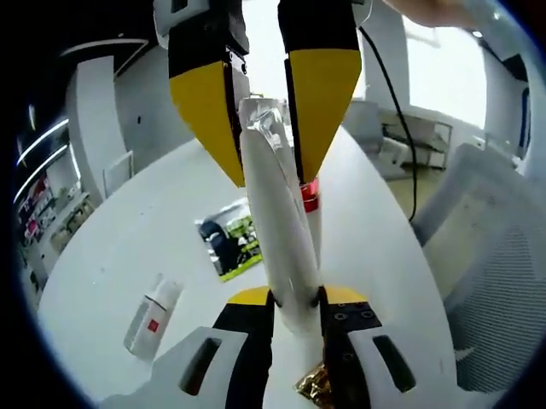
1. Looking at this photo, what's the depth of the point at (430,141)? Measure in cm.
174.0 cm
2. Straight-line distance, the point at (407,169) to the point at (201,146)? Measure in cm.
226.4 cm
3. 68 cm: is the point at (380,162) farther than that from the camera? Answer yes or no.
yes
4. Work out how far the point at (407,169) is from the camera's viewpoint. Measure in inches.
76.4 in
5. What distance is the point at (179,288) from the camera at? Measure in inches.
7.7 in
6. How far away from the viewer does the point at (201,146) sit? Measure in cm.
91.6 cm
